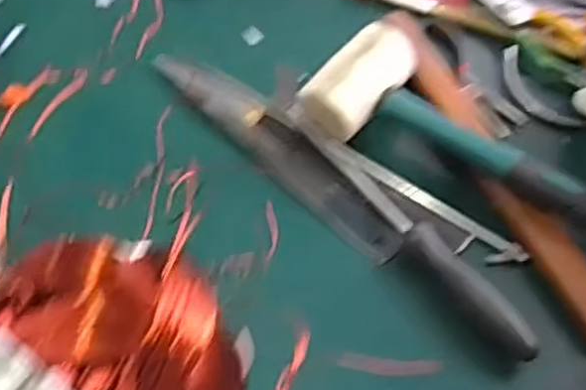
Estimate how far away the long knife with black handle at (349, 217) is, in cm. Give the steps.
Edges: (190, 63), (527, 362)
Actual size: about 29.3 cm
Apparent size = sqrt((527 - 190)^2 + (362 - 63)^2) = 451 px
Focal length: about 730 px
Depth = focal length * actual size / apparent size = 730 * 29.3 / 451 = 47.4 cm
